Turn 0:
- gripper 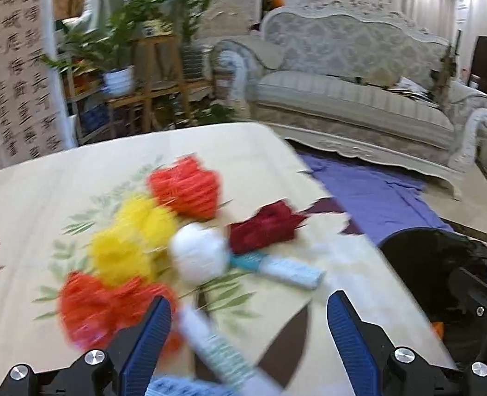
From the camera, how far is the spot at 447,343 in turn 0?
31.9 cm

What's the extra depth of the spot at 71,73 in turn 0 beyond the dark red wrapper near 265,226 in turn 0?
89.3 cm

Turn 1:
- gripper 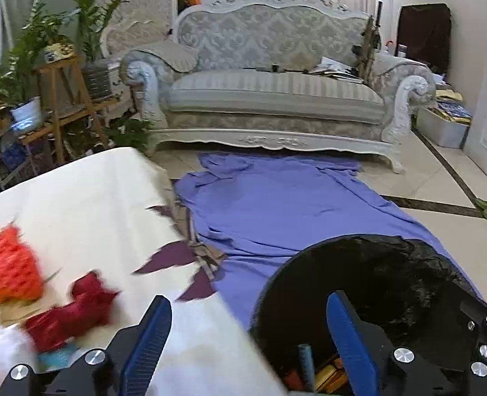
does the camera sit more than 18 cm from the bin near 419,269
yes

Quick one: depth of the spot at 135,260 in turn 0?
17.7 cm

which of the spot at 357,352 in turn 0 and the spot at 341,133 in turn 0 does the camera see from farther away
the spot at 341,133 in turn 0

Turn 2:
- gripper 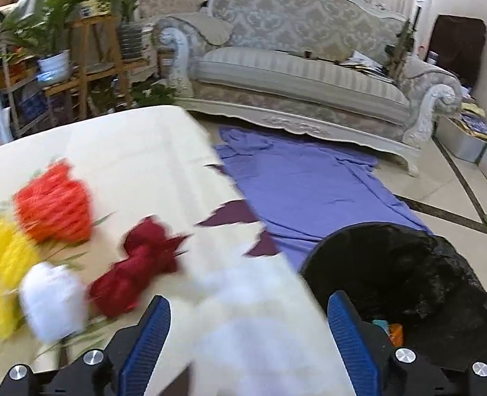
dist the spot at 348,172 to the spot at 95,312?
148.6 cm

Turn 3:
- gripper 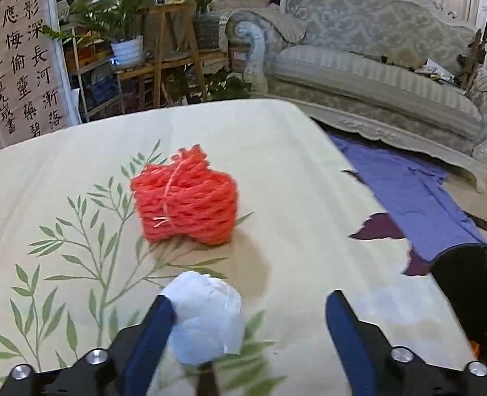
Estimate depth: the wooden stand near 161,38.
110.0 cm

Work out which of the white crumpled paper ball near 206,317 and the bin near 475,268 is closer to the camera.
the white crumpled paper ball

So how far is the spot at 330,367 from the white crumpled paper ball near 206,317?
6.9 cm

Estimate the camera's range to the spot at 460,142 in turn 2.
192.3 cm

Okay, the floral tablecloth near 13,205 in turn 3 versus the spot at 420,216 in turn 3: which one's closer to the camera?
the floral tablecloth near 13,205 in turn 3

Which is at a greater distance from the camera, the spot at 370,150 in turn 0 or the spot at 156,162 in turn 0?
the spot at 370,150 in turn 0

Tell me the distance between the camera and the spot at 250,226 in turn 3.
19.3 cm

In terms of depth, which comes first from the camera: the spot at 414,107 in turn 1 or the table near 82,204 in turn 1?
the table near 82,204 in turn 1

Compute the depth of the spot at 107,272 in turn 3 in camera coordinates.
16.1 cm

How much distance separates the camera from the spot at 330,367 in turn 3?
11.8 cm

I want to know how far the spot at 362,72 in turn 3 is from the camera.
131.8 cm

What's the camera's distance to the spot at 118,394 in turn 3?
5.7 cm

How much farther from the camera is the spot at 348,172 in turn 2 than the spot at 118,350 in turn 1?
138.8 cm

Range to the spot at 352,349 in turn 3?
7.8 cm

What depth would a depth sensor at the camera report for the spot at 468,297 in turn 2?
26.6 cm

